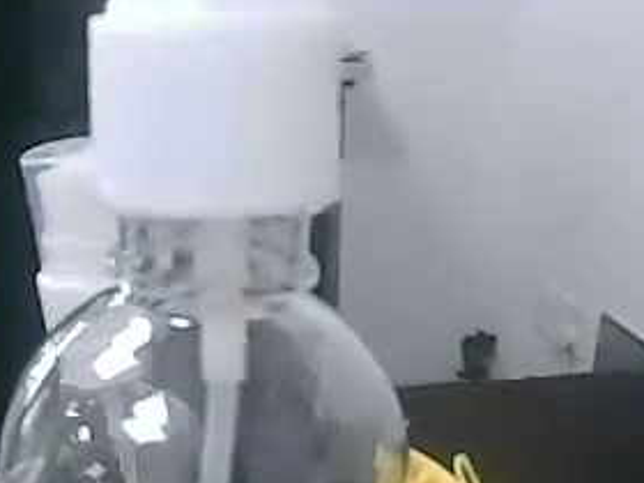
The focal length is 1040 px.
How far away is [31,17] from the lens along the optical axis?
1.635 feet

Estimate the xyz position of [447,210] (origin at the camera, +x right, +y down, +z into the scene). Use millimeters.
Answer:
(175, -43, 1513)

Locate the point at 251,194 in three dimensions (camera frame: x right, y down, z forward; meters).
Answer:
(-0.006, -0.004, 0.088)

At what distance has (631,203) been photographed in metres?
1.171

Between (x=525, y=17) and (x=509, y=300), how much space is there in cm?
40.5

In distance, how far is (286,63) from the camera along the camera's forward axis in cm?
8.7

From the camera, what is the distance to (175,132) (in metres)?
0.086

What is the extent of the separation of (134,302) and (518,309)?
142.4 cm

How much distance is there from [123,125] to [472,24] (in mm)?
1339

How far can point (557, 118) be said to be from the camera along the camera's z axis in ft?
4.137

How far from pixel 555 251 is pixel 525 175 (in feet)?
0.334

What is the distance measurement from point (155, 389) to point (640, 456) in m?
0.366

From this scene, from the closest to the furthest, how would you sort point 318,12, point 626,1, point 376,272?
point 318,12 → point 626,1 → point 376,272

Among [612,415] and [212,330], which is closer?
[212,330]

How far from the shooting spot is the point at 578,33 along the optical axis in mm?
1197

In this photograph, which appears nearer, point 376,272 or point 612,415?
point 612,415

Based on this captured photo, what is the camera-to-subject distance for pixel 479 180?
144.8 centimetres

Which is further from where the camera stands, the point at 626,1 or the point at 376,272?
the point at 376,272

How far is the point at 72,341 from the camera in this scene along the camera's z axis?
0.322ft

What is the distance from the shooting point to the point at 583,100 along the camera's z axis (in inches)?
47.79

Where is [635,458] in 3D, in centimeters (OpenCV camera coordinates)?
(12.1, 8.5, 42.3)

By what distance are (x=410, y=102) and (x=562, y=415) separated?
1.086 metres

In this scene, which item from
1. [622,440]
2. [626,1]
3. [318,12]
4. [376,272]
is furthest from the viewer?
[376,272]
